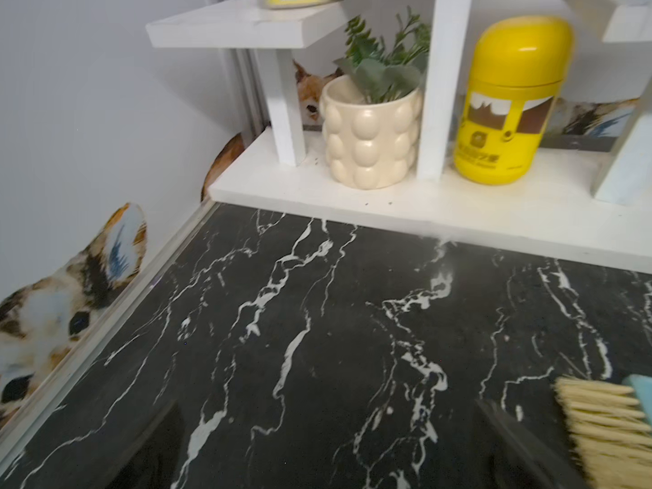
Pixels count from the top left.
- How distant is the point at (490, 444) from the point at (116, 171) (cm)? Reply in plain English.
- The actual distance between the point at (116, 171) and the point at (490, 444) is close to 36.9 centimetres.
- Which of these is closer to the viewer: the point at (329, 158) or the point at (363, 401)? Reply in plain English.
- Of the point at (329, 158) and the point at (363, 401), the one in front from the camera's view is the point at (363, 401).
- Determine the distance from the point at (375, 232) to the point at (592, 179). (in cm) Reply in plain English.
- The 3D distance between the point at (375, 232) and the point at (592, 179) comes to 21.6 centimetres.
- Which is the more faraway one, the point at (490, 444) or the point at (592, 179)? Reply in plain English.
- As for the point at (490, 444) and the point at (592, 179), the farther away is the point at (592, 179).
- How far is the point at (116, 171) from where the picture was taken (cm)? Reply in plain English.
- In this image, the depth of the point at (116, 171) is roughly 31.4 centimetres.
- Estimate the camera's range to the point at (375, 232). (in cm) Reply in plain English.
- From the viewpoint of this photo, the point at (375, 232) is 29.4 centimetres away.
- what is distance of the point at (478, 145) to the camera
(in cm) Reply in plain English.
- The depth at the point at (478, 145) is 27.7 centimetres.
